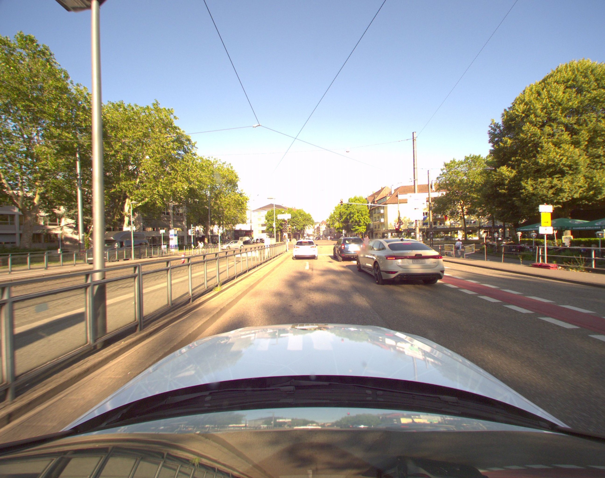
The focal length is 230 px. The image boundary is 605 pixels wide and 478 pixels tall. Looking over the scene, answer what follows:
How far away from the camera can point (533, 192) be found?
21547 millimetres

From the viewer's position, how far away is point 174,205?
49.5 meters

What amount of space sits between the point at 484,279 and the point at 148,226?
6288 centimetres

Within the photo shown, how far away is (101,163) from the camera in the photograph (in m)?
2.86

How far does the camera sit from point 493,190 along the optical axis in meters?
25.5

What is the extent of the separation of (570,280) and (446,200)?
4540 centimetres

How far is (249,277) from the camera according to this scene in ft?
27.5

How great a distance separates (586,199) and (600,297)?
24.4 metres

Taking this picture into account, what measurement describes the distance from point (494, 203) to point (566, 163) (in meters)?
8.80

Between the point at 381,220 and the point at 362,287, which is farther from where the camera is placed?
the point at 381,220

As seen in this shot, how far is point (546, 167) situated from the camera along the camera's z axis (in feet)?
69.8

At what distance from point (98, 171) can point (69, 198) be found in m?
35.6

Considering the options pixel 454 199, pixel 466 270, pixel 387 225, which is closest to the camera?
pixel 466 270

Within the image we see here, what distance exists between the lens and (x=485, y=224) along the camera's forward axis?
60.7 m

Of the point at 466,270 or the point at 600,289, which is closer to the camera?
the point at 600,289

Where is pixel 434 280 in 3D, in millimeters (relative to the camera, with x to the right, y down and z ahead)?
(4072, 1360, 7233)

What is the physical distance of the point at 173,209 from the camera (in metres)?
54.0

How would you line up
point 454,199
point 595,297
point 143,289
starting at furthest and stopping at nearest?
point 454,199 > point 595,297 > point 143,289

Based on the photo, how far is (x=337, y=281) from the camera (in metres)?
7.86

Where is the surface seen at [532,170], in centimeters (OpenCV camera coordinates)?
(2187, -646, 2193)

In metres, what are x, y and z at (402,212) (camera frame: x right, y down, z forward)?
(28.05, -7.42, 66.14)

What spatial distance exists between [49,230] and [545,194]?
6820 cm

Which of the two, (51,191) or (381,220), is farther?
(381,220)
